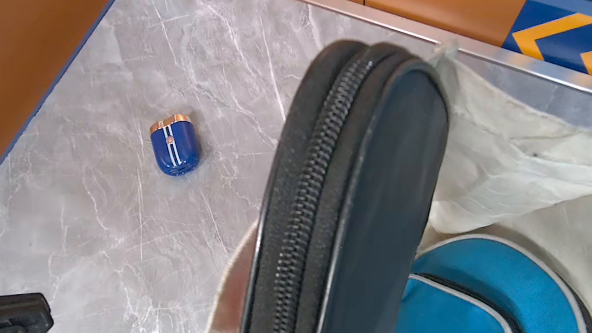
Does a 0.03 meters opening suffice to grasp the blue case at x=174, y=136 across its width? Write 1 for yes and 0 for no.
0
